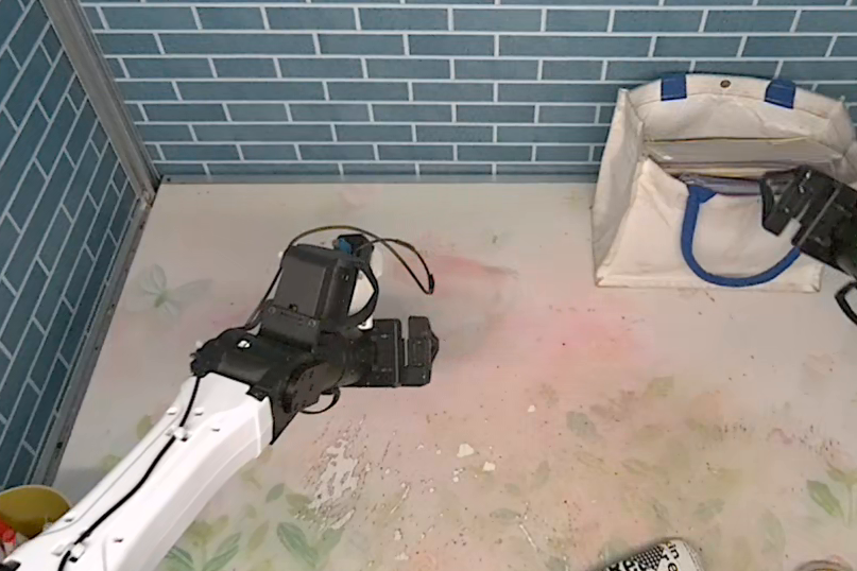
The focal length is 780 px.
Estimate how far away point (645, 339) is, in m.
1.060
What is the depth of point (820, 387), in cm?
101.7
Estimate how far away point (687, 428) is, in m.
0.967
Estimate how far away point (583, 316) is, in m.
1.076
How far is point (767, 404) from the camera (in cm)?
97.4
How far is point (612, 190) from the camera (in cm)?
112.4
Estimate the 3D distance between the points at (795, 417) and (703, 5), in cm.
54.6
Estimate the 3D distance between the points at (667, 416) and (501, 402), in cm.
20.9
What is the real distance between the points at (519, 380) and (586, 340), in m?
0.107
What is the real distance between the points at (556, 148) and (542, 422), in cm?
45.5
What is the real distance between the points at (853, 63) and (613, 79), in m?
0.342
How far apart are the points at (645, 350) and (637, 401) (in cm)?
8.7
